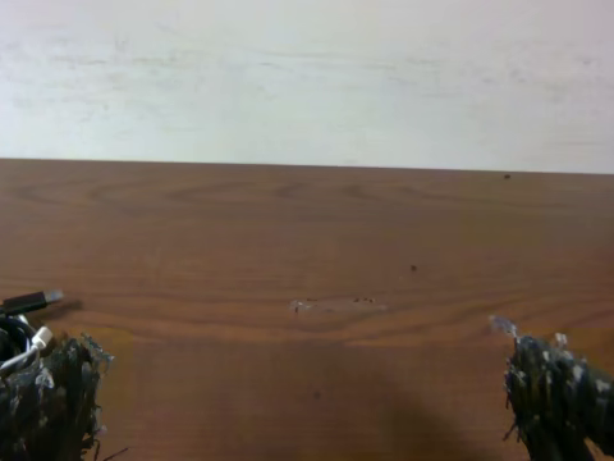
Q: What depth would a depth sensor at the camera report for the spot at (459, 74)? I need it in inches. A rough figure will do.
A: It's about 22 inches away.
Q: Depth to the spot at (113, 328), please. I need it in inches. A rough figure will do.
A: The camera is 13 inches from the spot at (113, 328).
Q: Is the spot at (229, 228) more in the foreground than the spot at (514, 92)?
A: yes
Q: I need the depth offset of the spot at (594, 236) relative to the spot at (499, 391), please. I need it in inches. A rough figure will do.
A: It's 8 inches deeper.
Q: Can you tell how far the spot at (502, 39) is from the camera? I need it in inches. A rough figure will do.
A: Close to 21 inches.
